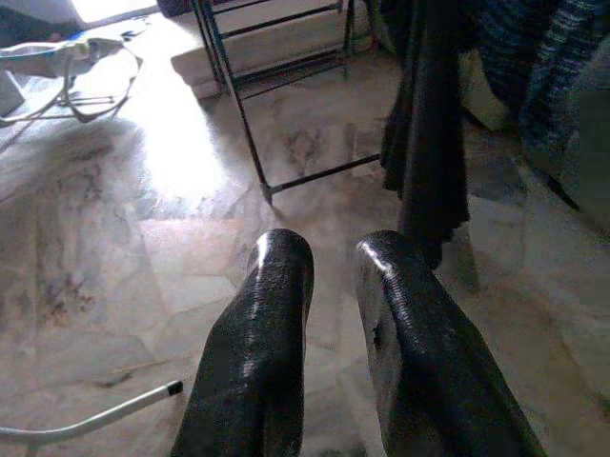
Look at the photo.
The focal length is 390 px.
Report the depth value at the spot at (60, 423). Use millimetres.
Its depth is about 801 mm.

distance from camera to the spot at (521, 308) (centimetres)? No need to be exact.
85 cm.

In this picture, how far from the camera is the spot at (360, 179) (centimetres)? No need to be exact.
121 cm, roughly.

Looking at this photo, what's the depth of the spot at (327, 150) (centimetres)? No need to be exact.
Approximately 135 cm.

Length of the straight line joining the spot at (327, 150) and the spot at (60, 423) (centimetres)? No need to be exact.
About 104 cm apart.

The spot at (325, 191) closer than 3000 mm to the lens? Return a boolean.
True

